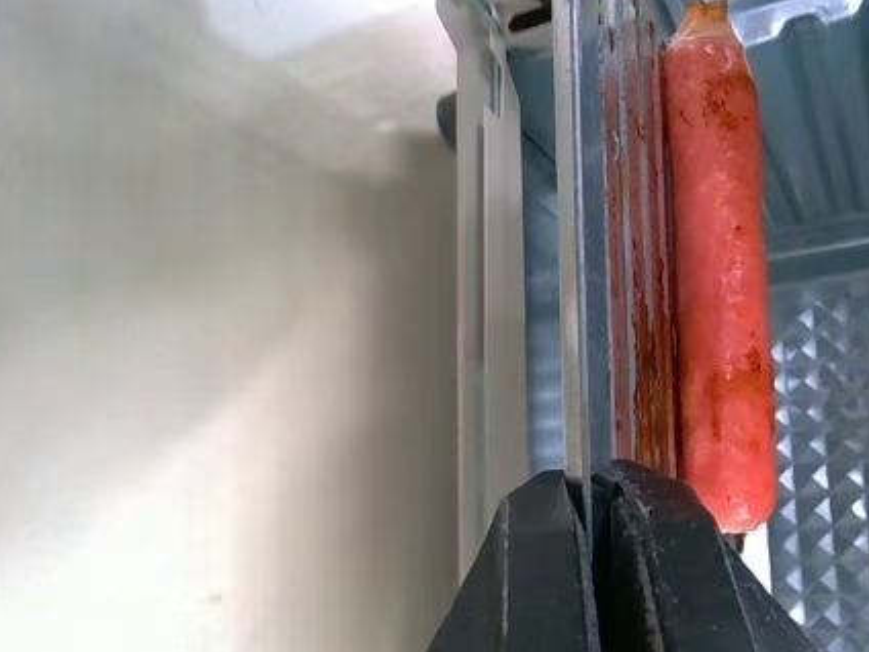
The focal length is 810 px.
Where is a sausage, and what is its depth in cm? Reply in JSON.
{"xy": [718, 279], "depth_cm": 14.4}
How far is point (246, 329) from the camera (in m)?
0.190
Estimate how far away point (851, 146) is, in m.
0.264
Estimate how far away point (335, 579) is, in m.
0.203
